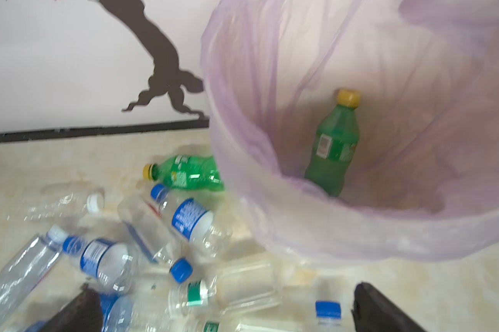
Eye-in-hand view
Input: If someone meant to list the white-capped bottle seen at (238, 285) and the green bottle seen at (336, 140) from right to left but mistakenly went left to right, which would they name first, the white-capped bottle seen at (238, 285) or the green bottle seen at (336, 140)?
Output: the white-capped bottle
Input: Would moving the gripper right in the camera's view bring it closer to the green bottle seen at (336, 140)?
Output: yes
